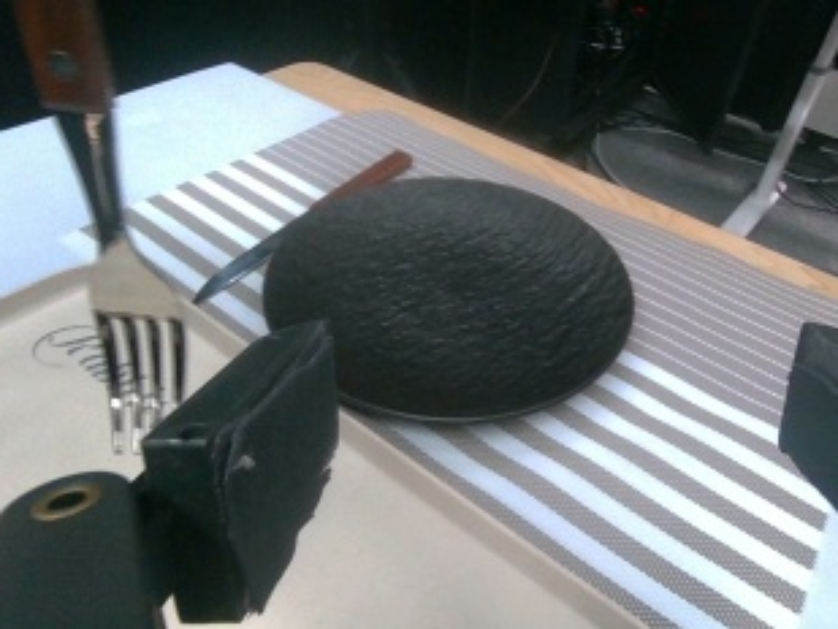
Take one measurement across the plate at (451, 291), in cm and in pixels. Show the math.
True size ≈ 20.3 cm
Edge pixels: (264, 299), (633, 299)
Apparent size = 633 - 264 = 369 px
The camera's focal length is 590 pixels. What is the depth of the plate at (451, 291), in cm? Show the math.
Distance from the camera = focal length × true size / apparent size = 590 × 20.3 / 369 = 32.5 cm
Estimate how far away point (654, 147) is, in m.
1.893
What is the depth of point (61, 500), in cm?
6.0
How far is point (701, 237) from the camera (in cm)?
46.4
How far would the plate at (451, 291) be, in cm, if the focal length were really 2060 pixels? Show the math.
Distance from the camera = focal length × true size / apparent size = 2060 × 20.3 / 369 = 113.3 cm
